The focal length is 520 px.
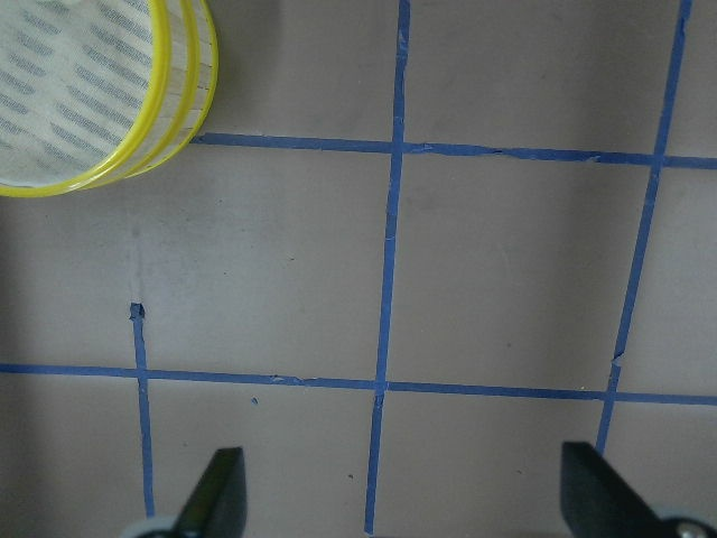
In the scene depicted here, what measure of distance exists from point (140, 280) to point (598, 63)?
1.507 feet

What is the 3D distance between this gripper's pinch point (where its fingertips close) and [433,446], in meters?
0.412

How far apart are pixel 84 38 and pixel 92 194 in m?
0.151

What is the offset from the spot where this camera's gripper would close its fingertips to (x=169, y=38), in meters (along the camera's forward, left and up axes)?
(0.187, 0.140, 0.213)

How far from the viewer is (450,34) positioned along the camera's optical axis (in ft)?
1.441

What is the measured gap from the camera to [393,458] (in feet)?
1.808

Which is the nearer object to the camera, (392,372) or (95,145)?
(95,145)

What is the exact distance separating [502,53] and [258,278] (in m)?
0.298

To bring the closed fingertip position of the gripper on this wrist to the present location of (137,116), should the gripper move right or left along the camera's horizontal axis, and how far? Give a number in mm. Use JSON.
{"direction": "left", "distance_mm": 164}

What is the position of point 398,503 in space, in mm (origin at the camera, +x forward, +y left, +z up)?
(565, -42, -254)

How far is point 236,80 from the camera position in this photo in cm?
45.5

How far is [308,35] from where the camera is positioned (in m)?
0.444

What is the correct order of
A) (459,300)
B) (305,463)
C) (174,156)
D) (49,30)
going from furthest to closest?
1. (305,463)
2. (459,300)
3. (174,156)
4. (49,30)

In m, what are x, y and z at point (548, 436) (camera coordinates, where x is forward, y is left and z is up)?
(0.543, -0.197, -0.173)

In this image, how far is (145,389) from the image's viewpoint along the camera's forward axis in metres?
0.532

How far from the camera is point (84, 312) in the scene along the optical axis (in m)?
0.511

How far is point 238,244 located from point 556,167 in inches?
11.83

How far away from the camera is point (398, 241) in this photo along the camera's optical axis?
49.0 centimetres

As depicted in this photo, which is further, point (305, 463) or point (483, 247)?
point (305, 463)

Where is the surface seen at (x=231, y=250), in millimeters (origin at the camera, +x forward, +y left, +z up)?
(495, 122, 19)

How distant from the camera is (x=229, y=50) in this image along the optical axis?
1.472 ft

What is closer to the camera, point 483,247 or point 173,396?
point 483,247

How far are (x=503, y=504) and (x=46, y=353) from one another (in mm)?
504

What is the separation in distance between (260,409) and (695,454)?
18.10 inches

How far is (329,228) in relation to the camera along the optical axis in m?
0.488

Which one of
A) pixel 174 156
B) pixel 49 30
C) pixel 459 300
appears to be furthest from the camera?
pixel 459 300

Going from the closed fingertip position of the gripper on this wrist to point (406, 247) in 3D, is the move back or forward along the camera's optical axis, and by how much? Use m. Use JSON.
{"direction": "forward", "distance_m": 0.331}
